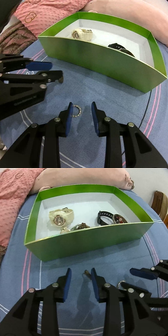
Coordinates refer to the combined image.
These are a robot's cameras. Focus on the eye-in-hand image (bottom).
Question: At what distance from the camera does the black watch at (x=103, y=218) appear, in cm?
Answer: 21.6 centimetres.

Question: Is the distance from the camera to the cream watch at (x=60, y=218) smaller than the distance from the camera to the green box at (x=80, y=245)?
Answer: Nope.

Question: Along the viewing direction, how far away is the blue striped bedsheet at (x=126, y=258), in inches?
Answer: 6.5 inches.

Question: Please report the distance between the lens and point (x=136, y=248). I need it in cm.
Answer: 17.8 centimetres.

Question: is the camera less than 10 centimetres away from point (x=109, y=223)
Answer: Nope.

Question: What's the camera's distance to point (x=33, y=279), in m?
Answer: 0.131 metres.

